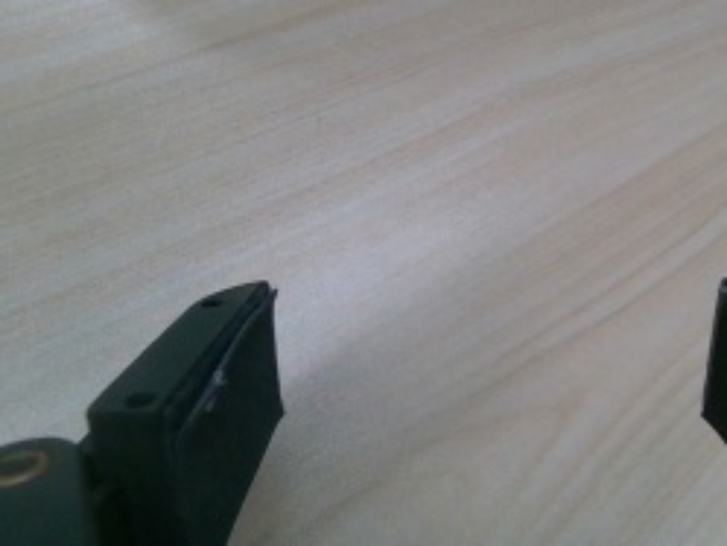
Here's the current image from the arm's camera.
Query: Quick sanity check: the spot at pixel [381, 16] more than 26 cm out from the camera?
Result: no
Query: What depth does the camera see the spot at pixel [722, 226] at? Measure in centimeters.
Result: 17.3 cm or so.
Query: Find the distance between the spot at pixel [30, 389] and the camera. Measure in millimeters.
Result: It's 124 mm away.
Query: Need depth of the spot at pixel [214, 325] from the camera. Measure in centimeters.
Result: The camera is 8.4 cm from the spot at pixel [214, 325].
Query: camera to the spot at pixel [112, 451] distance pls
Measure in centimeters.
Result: Roughly 6.8 cm from the viewpoint.
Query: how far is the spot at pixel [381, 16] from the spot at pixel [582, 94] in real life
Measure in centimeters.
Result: It's about 6.3 cm.
